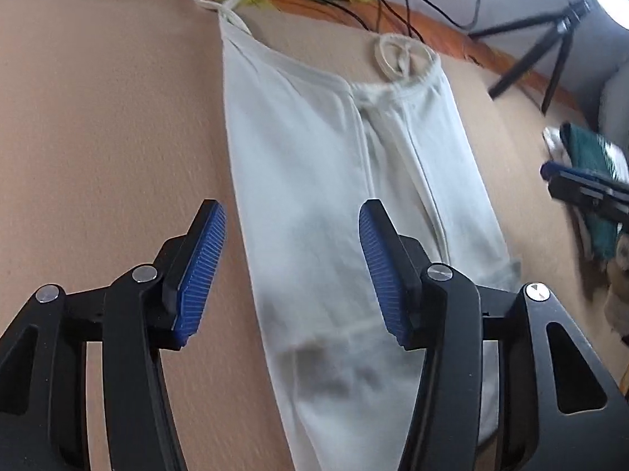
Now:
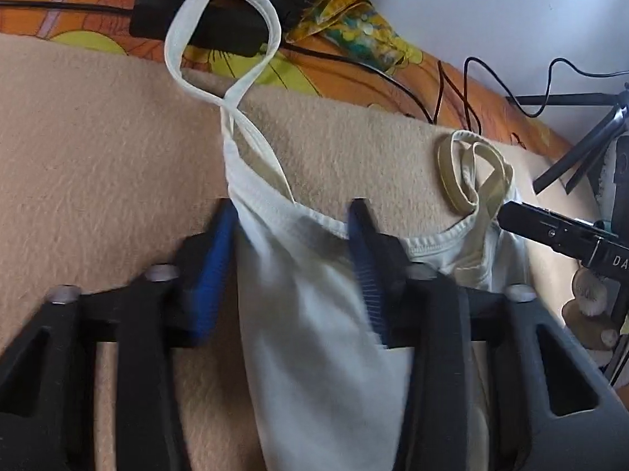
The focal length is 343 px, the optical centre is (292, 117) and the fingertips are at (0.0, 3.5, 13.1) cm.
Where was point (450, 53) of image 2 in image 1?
out of view
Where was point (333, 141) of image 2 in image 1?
[288, 32]
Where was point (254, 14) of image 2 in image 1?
out of view
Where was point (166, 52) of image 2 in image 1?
out of view
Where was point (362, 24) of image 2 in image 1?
out of view
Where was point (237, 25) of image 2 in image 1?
out of view
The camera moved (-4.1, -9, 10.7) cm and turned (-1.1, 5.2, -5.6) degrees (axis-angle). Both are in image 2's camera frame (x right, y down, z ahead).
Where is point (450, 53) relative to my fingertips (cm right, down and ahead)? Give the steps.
In image 1: out of view, so can't triangulate
Estimated depth ≈ 30.8 cm
Right of the camera ≈ 15.6 cm
Down from the camera ≈ -6.3 cm
From the fingertips = (right, down, depth) - fingertips = (15.6, -6.3, 30.8) - (0.0, 3.5, 13.1) = (15.6, -9.8, 17.7) cm
Between the fingers? no
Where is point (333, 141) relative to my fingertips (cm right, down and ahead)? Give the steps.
In image 1: (288, 32)
Lens distortion: small
With the camera's turn undone = (288, 32) rotated by (1.1, -5.2, 5.6) degrees = (265, 23)
Shift in y = 23 - 141 = -118 px
Pixels from centre = 23 - 117 = -94 px
Depth = (focal length · move down - pixels from centre · move ahead) / shift = (343 · (-9) - (-94) · 10.7) / (-118) = (-3087 - (-1005.8)) / (-118) = -2081.2 / (-118) = 17.6 cm
Right of the camera = (x - centre x) · depth / focal length = (333 - 292) · 17.6 / 343 = 2.1 cm
Down from the camera = (y - centre y) · depth / focal length = (141 - 117) · 17.6 / 343 = 1.2 cm
From the fingertips = (right, down, depth) - fingertips = (2.1, 1.2, 17.6) - (0.0, 3.5, 13.1) = (2.1, -2.3, 4.5) cm
Between the fingers? no
